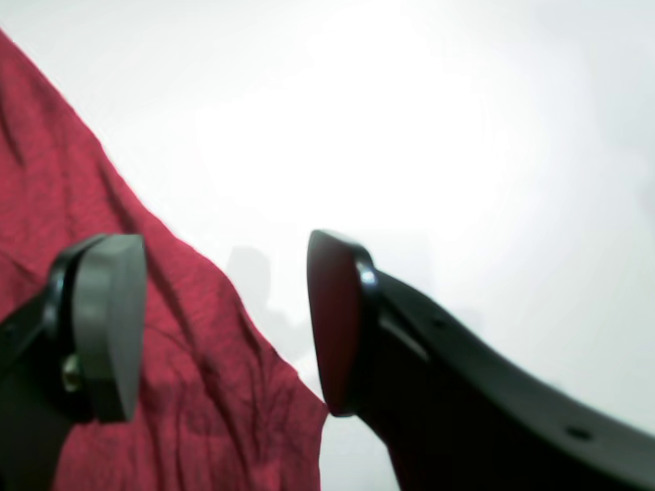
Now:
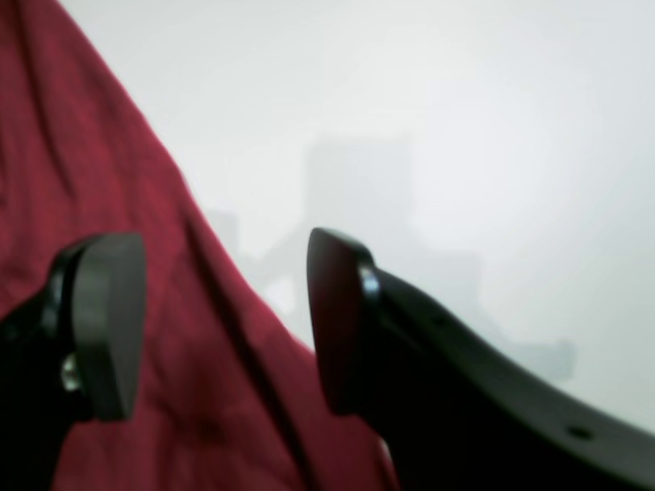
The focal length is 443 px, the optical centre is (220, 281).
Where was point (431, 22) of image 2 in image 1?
[312, 17]
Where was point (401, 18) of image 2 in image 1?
[291, 17]
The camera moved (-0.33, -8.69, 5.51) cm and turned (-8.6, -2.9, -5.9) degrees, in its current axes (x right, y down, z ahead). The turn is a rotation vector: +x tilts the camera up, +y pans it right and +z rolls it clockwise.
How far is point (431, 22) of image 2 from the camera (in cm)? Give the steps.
Match in image 1: (312, 17)
Lens distortion: small
Without the rotation = (312, 17) rotated by (8.6, 2.9, 5.9) degrees = (381, -73)
Shift in y = -73 - 22 = -95 px
Pixels from centre = -73 - 281 = -354 px
Depth = (focal length * move down - pixels from centre * move ahead) / shift = (443 * (-8.69) - (-354) * 5.51) / (-95) = (-3849.67 - (-1950.54)) / (-95) = -1899.13 / (-95) = 20.0 cm
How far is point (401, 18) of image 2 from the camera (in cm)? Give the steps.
Match in image 1: (291, 17)
Lens distortion: small
Without the rotation = (291, 17) rotated by (8.6, 2.9, 5.9) degrees = (357, -75)
Shift in y = -75 - 18 = -93 px
Pixels from centre = -75 - 281 = -356 px
Depth = (focal length * move down - pixels from centre * move ahead) / shift = (443 * (-8.69) - (-356) * 5.51) / (-93) = (-3849.67 - (-1961.56)) / (-93) = -1888.11 / (-93) = 20.3 cm
